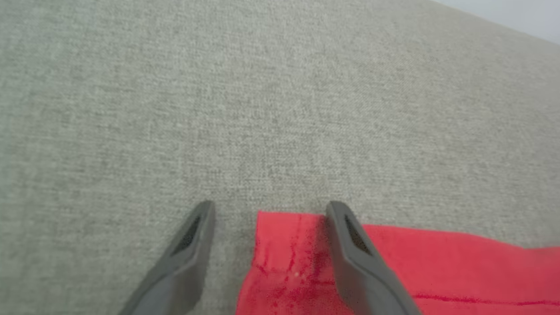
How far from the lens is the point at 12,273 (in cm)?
6.8

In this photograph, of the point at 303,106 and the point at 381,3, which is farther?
the point at 381,3

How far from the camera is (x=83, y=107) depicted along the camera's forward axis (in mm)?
92

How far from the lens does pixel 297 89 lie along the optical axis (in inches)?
4.71

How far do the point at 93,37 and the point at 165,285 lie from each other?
8.6 centimetres

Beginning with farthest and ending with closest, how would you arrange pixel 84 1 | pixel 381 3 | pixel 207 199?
pixel 381 3 → pixel 84 1 → pixel 207 199

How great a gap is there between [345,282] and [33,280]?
73 mm

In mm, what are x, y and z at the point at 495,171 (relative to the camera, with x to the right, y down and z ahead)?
(90, 6, 138)

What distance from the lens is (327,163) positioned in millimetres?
109

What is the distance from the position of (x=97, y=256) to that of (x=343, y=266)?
60 millimetres

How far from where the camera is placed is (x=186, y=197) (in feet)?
0.283

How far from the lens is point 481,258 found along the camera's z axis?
0.353ft

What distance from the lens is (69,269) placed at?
0.235 ft

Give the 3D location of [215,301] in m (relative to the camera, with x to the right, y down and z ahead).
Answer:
(-0.017, 0.037, 0.080)

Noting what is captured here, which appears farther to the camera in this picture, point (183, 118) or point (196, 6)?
point (196, 6)

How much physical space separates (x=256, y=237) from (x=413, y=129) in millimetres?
82

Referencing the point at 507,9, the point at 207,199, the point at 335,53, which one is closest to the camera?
the point at 207,199

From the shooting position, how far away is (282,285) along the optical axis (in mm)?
84

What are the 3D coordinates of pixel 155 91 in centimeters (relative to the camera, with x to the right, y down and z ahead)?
(-3.9, -2.0, 10.0)

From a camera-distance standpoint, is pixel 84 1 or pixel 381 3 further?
pixel 381 3

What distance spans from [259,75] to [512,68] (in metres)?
0.160

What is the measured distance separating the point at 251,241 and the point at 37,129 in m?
0.066

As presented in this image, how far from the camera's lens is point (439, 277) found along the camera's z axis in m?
0.100
